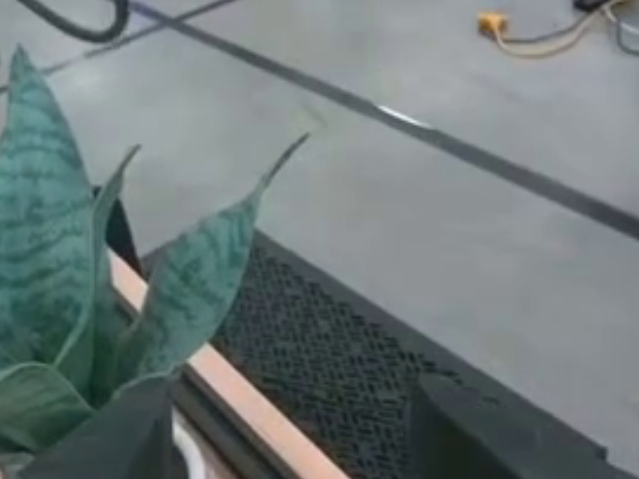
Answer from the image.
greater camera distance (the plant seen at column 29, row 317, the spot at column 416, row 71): The spot at column 416, row 71.
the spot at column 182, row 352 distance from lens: 0.27 metres.
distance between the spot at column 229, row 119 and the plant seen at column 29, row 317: 2.36 metres.
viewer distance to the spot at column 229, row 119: 2.61 metres.
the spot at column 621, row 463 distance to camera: 1.43 metres.
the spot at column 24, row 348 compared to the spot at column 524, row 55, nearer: The spot at column 24, row 348.
